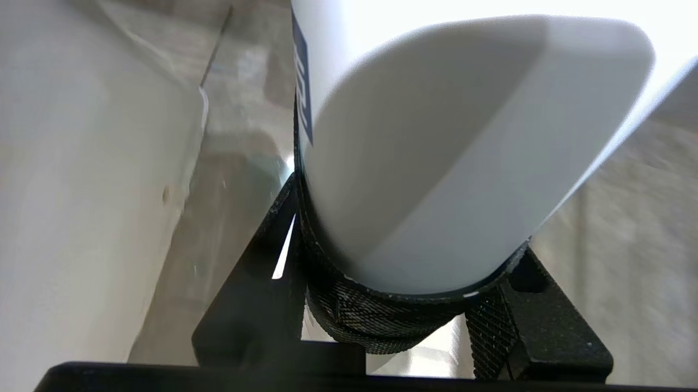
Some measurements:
- How far away from the viewer does the spot at (673, 351) sit?
- 39.3 cm
- Tell me the distance between the spot at (673, 351) and the spot at (223, 123).
- 59.3 cm
- Checking: how far is the spot at (634, 372) from my camera right now?
- 37.9 cm
- distance from camera to the spot at (644, 355)?
- 38.7 cm
- the camera and the spot at (160, 313) less than 56 cm apart? (Y/N)
- Y
- How far back from the lens is the spot at (662, 169)?
- 46.4 cm
